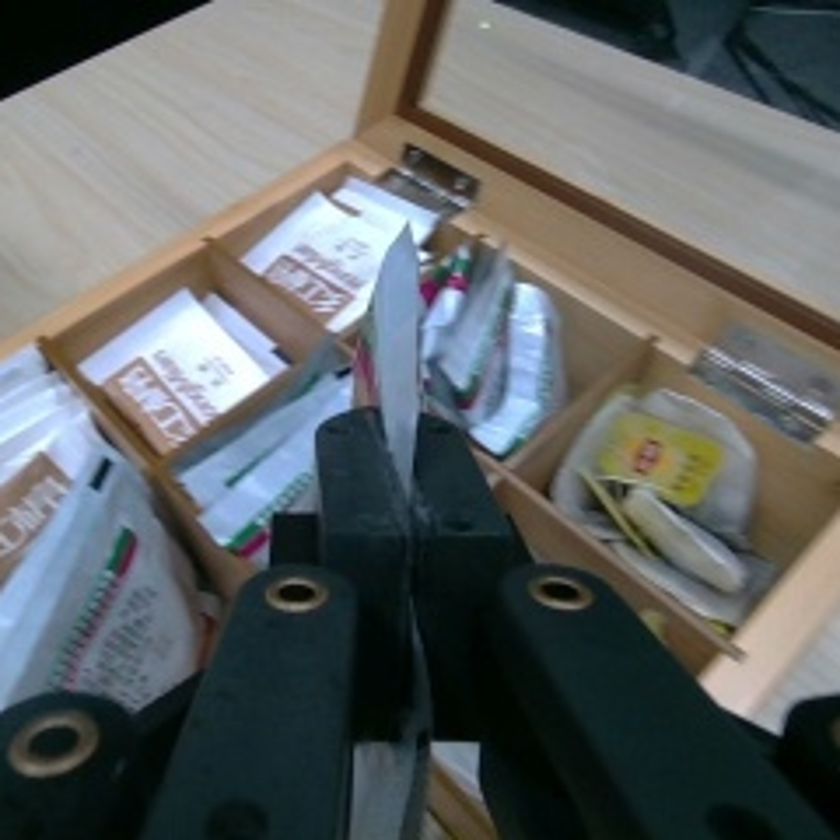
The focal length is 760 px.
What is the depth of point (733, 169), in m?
0.40
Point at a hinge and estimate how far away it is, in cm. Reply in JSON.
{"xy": [775, 383], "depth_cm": 22.0}
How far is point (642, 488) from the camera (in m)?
0.22
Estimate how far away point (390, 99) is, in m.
0.29
